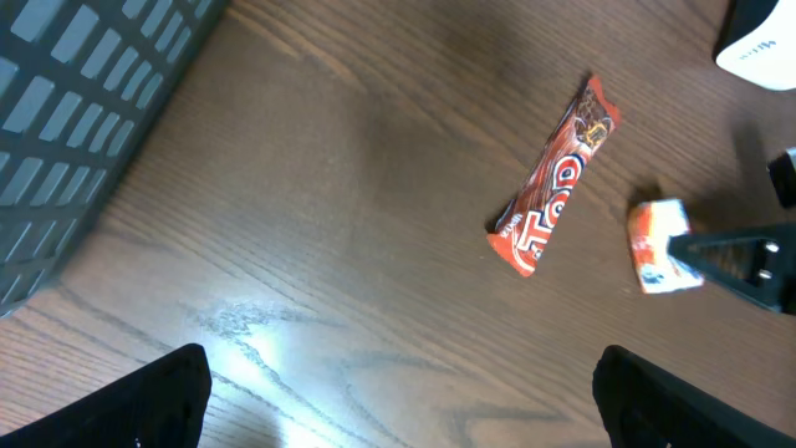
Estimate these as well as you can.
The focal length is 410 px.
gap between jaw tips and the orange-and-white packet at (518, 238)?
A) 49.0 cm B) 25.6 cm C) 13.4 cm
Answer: B)
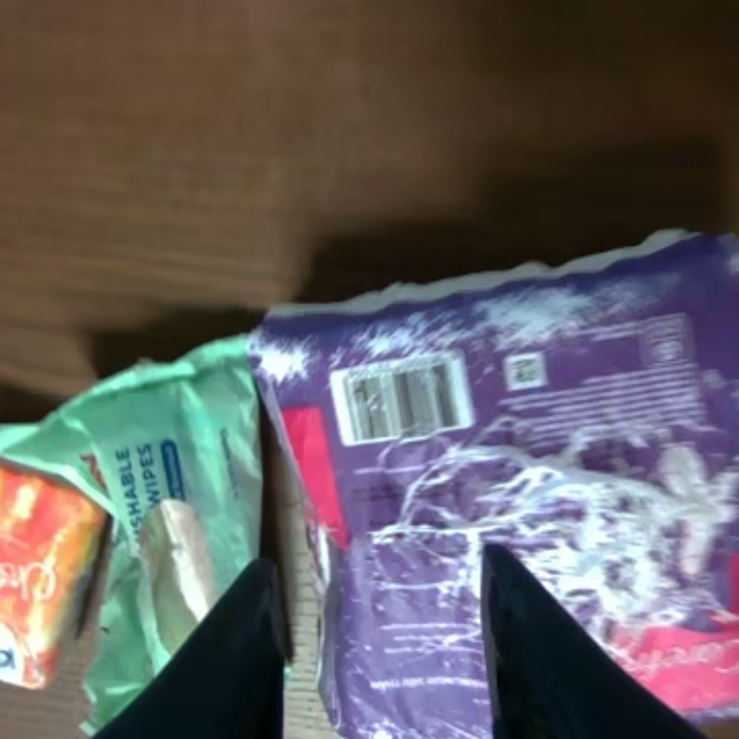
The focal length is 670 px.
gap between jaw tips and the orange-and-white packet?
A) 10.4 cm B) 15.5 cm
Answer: B)
